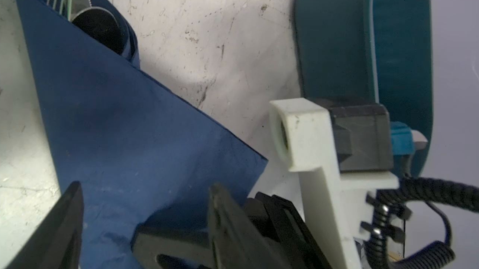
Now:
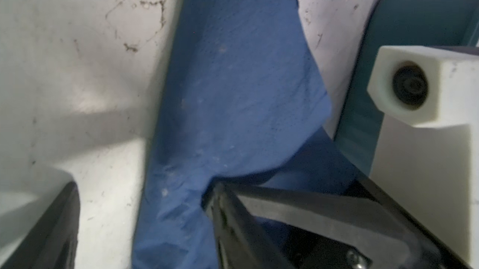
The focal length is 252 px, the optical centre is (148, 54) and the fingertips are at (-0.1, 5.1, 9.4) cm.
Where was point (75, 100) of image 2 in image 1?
out of view
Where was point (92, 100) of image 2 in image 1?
out of view
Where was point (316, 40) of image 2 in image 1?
[217, 53]
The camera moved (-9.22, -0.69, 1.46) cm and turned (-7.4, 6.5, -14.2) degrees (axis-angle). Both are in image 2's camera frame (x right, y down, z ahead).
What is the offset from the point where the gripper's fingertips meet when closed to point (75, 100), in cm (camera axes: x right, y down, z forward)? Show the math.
Same point in image 1: out of view, so can't triangulate
Estimated depth ≈ 8.7 cm
Right of the camera = (x − centre x) × depth ÷ focal length = (75 − 148) × 8.7 ÷ 252 = -2.5 cm
Down from the camera = (y − centre y) × depth ÷ focal length = (100 − 54) × 8.7 ÷ 252 = 1.6 cm
Offset = (right, down, depth) − fingertips = (-2.5, 1.6, 8.7) − (-0.1, 5.1, 9.4) = (-2.4, -3.5, -0.7) cm
Between the fingers? no
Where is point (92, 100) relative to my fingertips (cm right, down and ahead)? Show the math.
Same point in image 1: out of view, so can't triangulate
Estimated depth ≈ 9.1 cm
Right of the camera ≈ -2.0 cm
Down from the camera ≈ 1.5 cm
Offset = (right, down, depth) − fingertips = (-2.0, 1.5, 9.1) − (-0.1, 5.1, 9.4) = (-1.9, -3.6, -0.3) cm
Between the fingers? no
